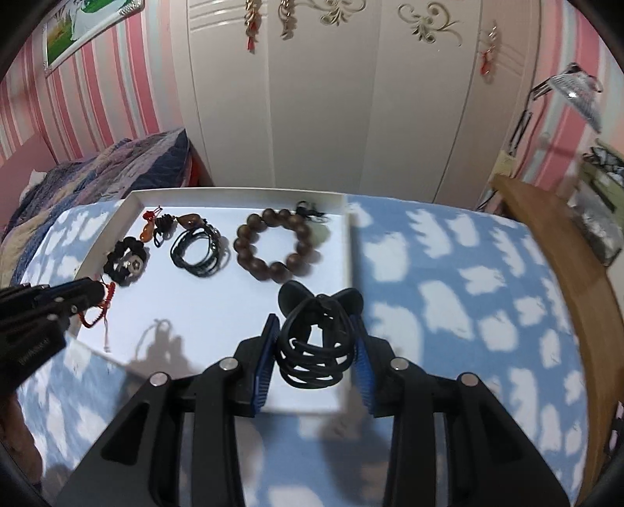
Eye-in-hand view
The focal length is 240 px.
The spot at pixel x=461, y=232 vs the spot at pixel x=122, y=148: is the first one farther from the camera?

no

Tell me if the spot at pixel x=280, y=273 is farther away than the spot at pixel x=250, y=389.

yes

Depth comparison between the spot at pixel x=310, y=63 and the spot at pixel x=263, y=137: which is farther? Answer in a sentence.

That would be the spot at pixel x=263, y=137.

So how far is the spot at pixel x=263, y=137 from the spot at pixel x=280, y=273? A rough figure will do. Tell me briefly.

Close to 87 centimetres.

What distance is the spot at pixel x=471, y=191 from the camera at? A rough figure will do. Tell me briefly.

About 104 centimetres from the camera.

Give the 3D distance separating the spot at pixel x=461, y=232 and the spot at pixel x=471, y=191. A rough figure will do. Tell me briefly.

Best guess: 103 centimetres.

How far is the spot at pixel x=250, y=389 located from the spot at pixel x=122, y=148? A rough figure will do. Answer in a sentence.

It's about 153 centimetres.

